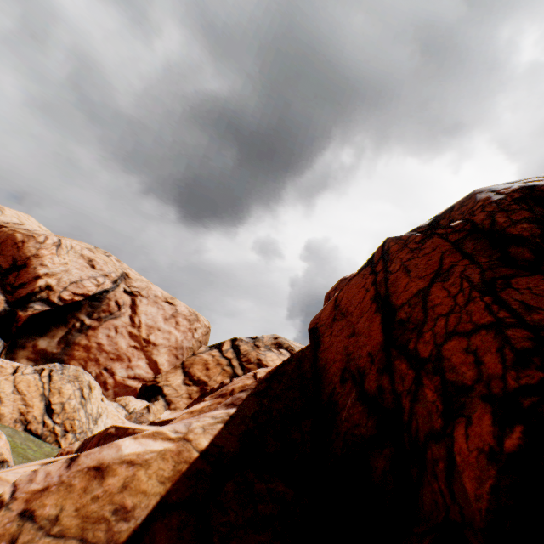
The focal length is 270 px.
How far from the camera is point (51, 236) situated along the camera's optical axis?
3077cm

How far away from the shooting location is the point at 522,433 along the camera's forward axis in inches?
185

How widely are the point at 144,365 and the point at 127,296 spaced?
9.27 m

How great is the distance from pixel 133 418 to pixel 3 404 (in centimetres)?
1028

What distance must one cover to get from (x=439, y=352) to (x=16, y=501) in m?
10.5

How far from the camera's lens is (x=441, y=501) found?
209 inches

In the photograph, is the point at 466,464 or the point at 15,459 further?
the point at 15,459

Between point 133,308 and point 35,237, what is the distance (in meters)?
12.9

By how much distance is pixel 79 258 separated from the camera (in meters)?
32.5

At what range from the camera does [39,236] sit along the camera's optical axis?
97.2ft

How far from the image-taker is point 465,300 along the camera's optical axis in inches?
281

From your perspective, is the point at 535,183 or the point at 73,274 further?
the point at 73,274

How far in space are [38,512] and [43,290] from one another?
2923cm

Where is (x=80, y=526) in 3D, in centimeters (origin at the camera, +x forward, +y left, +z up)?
(573, 404, -536)

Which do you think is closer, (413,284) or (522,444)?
(522,444)

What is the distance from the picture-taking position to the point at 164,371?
114ft

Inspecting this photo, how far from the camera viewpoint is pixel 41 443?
54.8ft

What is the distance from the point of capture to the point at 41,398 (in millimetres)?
18484

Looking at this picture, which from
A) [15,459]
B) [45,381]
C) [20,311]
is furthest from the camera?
[20,311]

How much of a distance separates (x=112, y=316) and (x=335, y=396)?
106 feet

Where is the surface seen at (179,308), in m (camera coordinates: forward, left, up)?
(40.50, 13.73, -5.51)

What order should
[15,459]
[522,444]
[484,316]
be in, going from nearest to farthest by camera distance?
1. [522,444]
2. [484,316]
3. [15,459]

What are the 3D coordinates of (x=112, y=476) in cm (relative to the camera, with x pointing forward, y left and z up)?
(662, 388, -497)
